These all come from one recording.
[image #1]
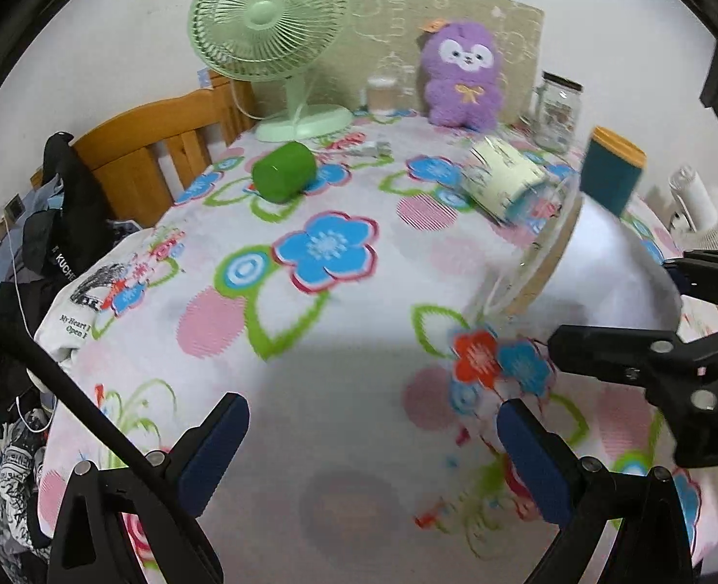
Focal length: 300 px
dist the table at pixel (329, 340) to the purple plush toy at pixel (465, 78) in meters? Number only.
0.466
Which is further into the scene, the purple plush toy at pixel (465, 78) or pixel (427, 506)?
purple plush toy at pixel (465, 78)
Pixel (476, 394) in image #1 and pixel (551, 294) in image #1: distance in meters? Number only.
0.083
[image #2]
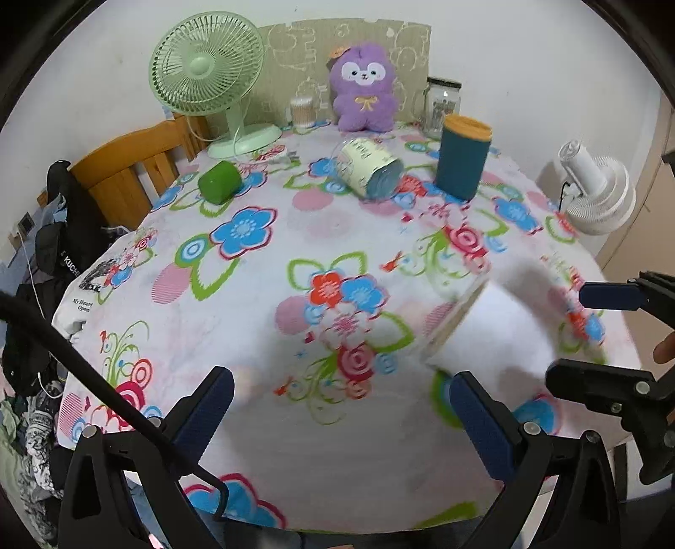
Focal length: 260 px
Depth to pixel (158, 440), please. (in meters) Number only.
0.052
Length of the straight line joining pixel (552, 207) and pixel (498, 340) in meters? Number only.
0.382
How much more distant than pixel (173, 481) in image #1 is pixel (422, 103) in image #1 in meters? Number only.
0.449
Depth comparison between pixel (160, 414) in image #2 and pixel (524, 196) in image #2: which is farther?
pixel (524, 196) in image #2
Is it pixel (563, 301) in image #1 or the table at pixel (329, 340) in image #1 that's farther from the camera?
table at pixel (329, 340) in image #1
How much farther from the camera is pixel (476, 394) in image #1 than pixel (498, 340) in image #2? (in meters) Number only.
0.020
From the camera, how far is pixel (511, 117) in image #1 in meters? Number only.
0.485
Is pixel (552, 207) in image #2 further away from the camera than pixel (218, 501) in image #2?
Yes.
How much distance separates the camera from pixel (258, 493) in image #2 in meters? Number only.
0.131
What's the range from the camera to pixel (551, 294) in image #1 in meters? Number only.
0.089
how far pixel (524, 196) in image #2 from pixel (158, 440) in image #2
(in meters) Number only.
0.502
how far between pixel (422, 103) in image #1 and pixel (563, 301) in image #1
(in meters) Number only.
0.567
